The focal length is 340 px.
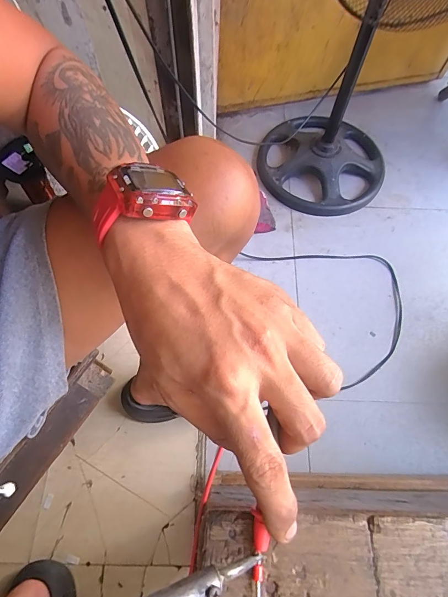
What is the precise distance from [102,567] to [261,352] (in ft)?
2.06

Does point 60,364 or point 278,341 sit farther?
point 60,364

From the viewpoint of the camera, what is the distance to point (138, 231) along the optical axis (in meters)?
0.19

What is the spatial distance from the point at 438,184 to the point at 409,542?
1224 millimetres

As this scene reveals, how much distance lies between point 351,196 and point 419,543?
42.11 inches

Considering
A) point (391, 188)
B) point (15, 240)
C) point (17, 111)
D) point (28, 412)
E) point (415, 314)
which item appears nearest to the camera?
point (17, 111)

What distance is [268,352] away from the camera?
0.16 meters

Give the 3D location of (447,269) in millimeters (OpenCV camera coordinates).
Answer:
(666, -86, 1009)

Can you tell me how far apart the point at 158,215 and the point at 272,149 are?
1.14 meters

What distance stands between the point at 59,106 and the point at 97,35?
48.2 centimetres

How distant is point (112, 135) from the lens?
24.4 centimetres

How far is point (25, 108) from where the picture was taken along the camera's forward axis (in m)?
0.26

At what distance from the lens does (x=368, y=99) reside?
1275 mm

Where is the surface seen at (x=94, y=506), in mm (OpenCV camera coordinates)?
(-231, 371, 604)

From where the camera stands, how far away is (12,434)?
346mm

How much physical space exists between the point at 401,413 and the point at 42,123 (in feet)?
3.04

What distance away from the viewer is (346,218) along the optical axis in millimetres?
1066

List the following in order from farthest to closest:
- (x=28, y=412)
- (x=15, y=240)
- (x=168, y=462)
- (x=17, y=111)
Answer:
(x=168, y=462)
(x=28, y=412)
(x=15, y=240)
(x=17, y=111)

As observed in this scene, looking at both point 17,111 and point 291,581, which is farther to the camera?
point 17,111

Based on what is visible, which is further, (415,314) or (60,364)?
(415,314)

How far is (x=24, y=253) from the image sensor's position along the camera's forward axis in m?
0.31

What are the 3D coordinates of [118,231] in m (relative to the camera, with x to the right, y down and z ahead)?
(-0.061, -0.039, 0.196)

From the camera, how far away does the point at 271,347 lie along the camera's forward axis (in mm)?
163
